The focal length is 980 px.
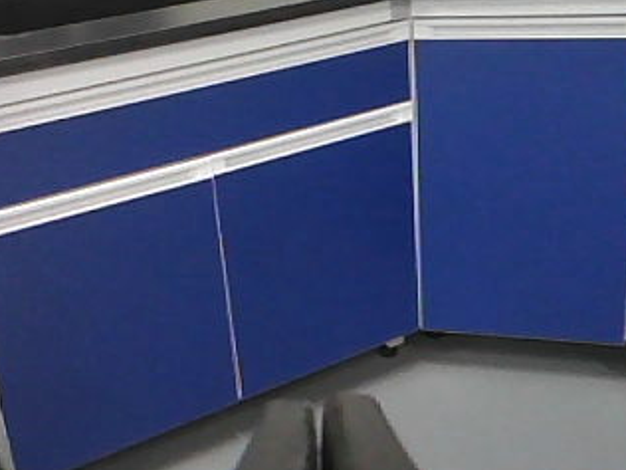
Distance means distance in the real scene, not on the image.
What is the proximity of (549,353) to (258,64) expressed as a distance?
855 mm

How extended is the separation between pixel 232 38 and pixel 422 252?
591mm

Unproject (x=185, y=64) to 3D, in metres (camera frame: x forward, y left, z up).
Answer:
(1.459, 0.192, 0.256)

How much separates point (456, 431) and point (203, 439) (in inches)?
17.88

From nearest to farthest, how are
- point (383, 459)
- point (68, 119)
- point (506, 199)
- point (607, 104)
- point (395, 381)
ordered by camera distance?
1. point (383, 459)
2. point (68, 119)
3. point (607, 104)
4. point (506, 199)
5. point (395, 381)

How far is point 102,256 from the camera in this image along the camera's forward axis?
149.3 cm

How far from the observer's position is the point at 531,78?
1628 mm

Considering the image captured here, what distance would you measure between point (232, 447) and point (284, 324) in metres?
0.236

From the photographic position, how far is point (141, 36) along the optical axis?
1.388 metres

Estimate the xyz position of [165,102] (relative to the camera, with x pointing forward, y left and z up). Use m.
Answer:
(1.462, 0.222, 0.200)

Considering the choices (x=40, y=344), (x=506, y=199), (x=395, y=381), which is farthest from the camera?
(x=395, y=381)

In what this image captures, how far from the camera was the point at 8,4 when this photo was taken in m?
1.729

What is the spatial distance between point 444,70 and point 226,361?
2.059ft

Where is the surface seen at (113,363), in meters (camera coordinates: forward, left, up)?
(1.568, 0.319, -0.206)

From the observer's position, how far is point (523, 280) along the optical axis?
5.917 feet

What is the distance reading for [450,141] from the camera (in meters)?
1.722

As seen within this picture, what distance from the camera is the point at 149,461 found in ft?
5.656

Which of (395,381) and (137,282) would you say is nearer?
(137,282)

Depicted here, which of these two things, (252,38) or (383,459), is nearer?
(383,459)

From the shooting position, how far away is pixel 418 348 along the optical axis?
199.3cm

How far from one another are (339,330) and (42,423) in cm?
55.6

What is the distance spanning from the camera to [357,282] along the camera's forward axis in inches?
70.31

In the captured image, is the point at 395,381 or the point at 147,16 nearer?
the point at 147,16
